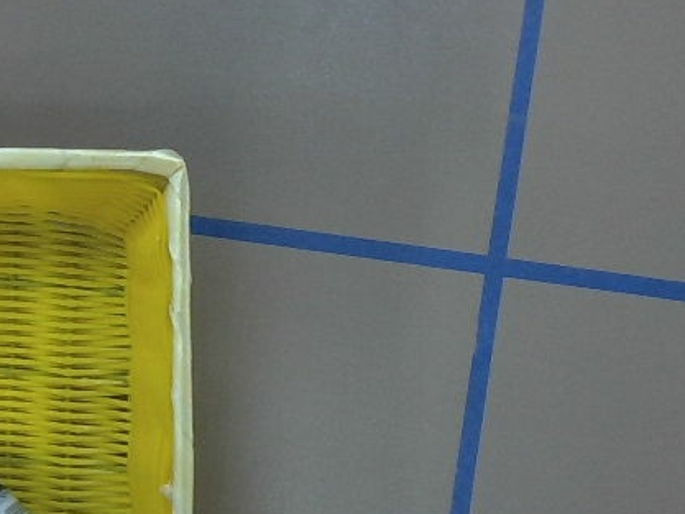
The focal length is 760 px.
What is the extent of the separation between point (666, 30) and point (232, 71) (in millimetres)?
232

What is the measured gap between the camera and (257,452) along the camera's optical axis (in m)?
0.393

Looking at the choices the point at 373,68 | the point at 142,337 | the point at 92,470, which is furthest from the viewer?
the point at 373,68

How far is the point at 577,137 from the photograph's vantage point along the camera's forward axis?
0.412 m

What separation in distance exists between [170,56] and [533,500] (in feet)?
0.989

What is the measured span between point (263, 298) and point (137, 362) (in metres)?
0.074

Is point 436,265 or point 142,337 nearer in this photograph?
point 142,337

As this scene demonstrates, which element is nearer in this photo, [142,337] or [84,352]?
[142,337]

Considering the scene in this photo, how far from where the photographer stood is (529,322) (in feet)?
1.337

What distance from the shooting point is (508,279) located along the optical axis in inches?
16.04

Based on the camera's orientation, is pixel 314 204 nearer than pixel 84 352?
No

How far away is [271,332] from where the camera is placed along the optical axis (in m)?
0.396

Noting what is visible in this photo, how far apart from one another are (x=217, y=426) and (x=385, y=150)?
170 millimetres

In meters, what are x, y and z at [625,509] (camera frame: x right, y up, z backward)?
(0.147, -0.133, -0.408)

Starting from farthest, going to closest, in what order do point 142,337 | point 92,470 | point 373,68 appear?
point 373,68, point 92,470, point 142,337

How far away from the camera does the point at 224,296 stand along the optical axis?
1.293ft

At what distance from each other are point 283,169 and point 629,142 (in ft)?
0.605

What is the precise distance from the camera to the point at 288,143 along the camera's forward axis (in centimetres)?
40.0

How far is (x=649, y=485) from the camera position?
410 mm

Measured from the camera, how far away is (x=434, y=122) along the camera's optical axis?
1.334ft

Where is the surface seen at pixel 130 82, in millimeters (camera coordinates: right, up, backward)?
(-112, 92, -395)

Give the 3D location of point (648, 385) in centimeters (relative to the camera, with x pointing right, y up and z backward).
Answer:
(16.0, -6.7, -41.1)

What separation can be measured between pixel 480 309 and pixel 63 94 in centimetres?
24.8
